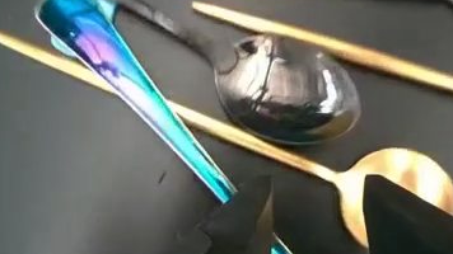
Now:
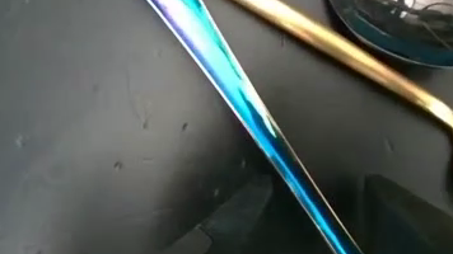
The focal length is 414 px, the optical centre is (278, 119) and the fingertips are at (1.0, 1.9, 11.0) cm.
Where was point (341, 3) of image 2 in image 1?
[231, 108]
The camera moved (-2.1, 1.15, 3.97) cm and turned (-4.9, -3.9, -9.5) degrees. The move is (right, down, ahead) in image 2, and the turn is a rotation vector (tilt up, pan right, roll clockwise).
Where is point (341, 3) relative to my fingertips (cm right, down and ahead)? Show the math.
In image 1: (231, 108)
Lens distortion: small
Corrected for the turn = (231, 108) rotated by (4.9, 3.9, 9.5) degrees = (264, 67)
Shift in x = 264 - 341 = -77 px
Pixels from centre = 264 - 278 = -14 px
Depth = (focal length * move right - pixels from centre * move ahead) / shift = (414 * (-2.1) - (-14) * 3.97) / (-77) = (-869.4 - (-55.58)) / (-77) = -813.82 / (-77) = 10.6 cm
Right of the camera = (x - centre x) * depth / focal length = (341 - 278) * 10.6 / 414 = 1.6 cm
Down from the camera = (y - centre y) * depth / focal length = (3 - 119) * 10.6 / 414 = -3.0 cm
From the fingertips = (right, down, depth) - fingertips = (1.6, -3.0, 10.6) - (1.0, 1.9, 11.0) = (0.6, -4.9, -0.4) cm
Between the fingers? no
